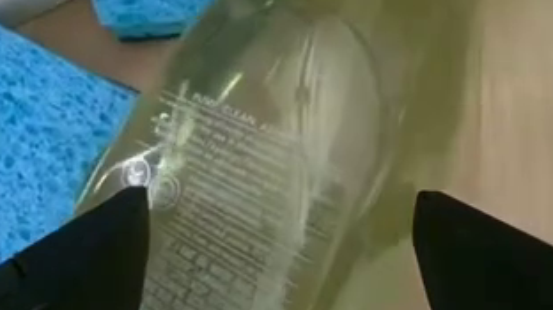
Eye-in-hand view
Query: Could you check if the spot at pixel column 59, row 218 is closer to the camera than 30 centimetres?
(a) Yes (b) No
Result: (a) Yes
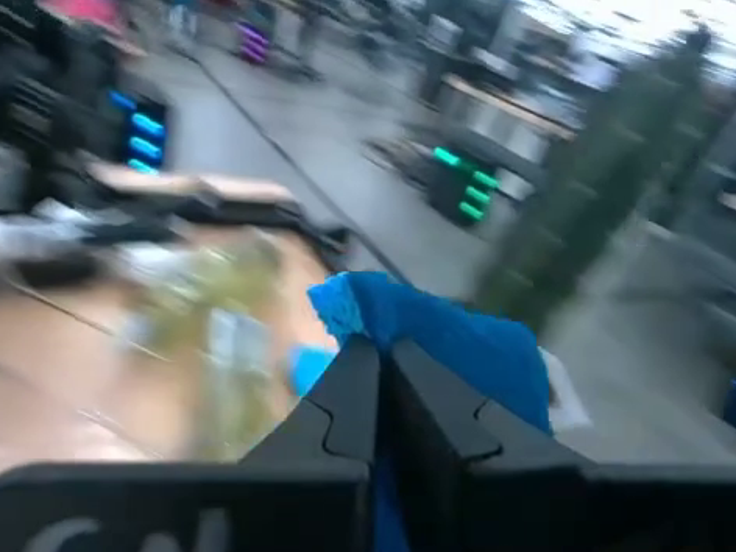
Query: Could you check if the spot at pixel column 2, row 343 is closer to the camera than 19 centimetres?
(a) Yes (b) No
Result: (b) No
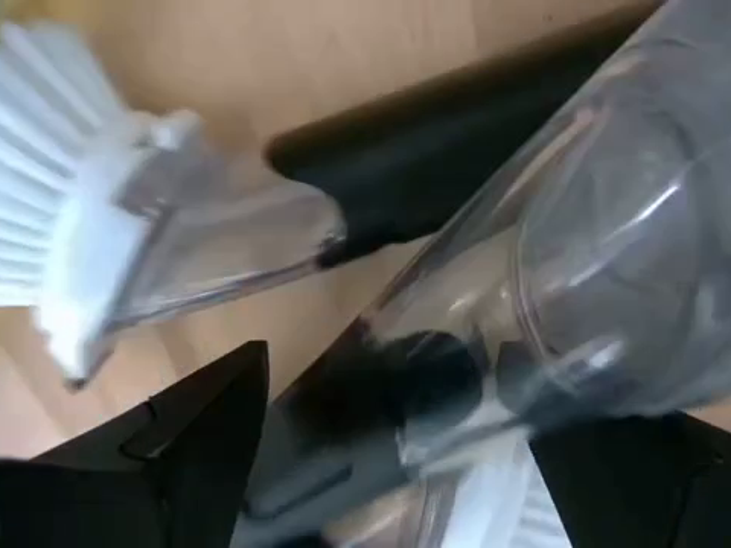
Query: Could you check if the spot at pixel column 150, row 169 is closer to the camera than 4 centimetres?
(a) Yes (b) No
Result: (b) No
